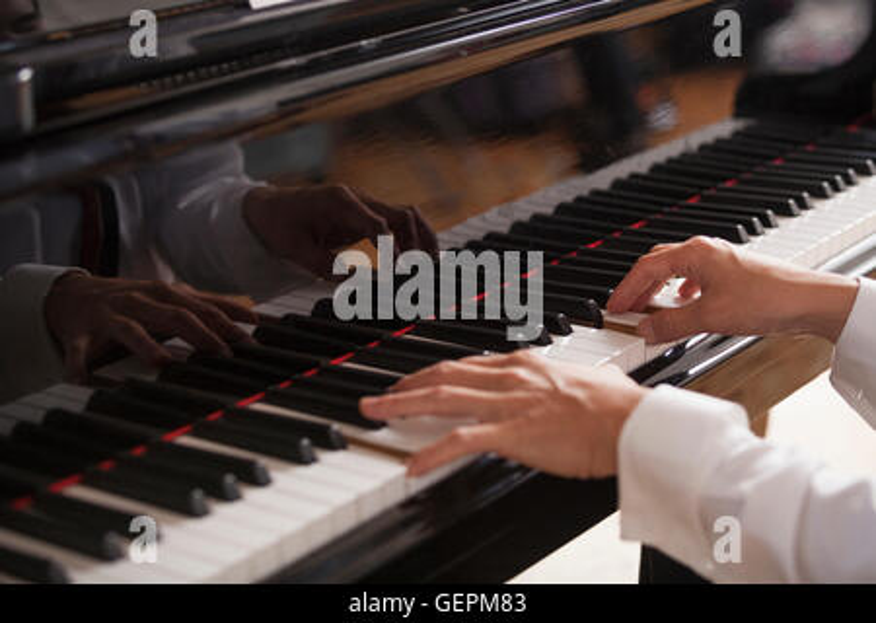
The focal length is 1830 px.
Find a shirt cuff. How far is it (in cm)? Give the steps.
Location: (672, 468)
Edge pixels: (660, 548), (686, 392)
Size in the image = sqrt((686 - 660)^2 + (548 - 392)^2) = 158 px
Physical size ≈ 10.0 cm
Distance from the camera = focal length * physical size / size in the image = 1830 * 10.0 / 158 = 115.8 cm
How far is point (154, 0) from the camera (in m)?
1.293
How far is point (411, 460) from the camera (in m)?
1.172
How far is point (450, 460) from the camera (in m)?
1.156
